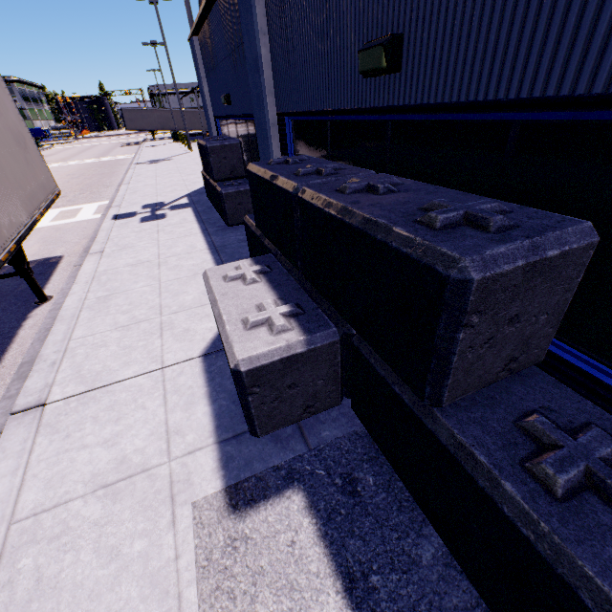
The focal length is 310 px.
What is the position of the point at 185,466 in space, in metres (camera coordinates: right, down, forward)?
(-1.12, 1.49, 2.84)

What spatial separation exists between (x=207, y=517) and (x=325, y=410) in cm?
133

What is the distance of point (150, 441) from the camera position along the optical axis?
3047mm

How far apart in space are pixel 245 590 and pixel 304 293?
2375mm

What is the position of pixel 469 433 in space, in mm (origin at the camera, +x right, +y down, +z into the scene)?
(923, 723, 1732)

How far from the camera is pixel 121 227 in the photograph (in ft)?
29.7

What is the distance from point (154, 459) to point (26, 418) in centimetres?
163

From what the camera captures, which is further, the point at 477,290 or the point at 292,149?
the point at 292,149

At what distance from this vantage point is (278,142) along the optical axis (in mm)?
6262

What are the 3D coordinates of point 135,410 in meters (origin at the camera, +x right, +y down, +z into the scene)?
(-1.86, 1.14, 3.33)

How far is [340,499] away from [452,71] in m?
3.53

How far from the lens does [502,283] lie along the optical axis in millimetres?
1438

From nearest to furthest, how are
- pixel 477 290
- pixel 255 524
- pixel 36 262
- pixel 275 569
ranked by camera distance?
1. pixel 477 290
2. pixel 275 569
3. pixel 255 524
4. pixel 36 262

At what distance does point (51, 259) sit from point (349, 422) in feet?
29.3

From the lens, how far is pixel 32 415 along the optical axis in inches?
130

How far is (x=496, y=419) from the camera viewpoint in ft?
5.89

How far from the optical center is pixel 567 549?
1.27 m

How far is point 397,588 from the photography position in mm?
2043

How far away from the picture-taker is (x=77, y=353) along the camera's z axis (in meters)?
4.18

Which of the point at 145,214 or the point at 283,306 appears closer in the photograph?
the point at 283,306

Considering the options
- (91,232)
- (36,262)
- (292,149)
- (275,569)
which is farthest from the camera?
(91,232)

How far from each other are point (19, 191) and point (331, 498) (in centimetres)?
759

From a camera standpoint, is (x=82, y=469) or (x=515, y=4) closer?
(x=515, y=4)
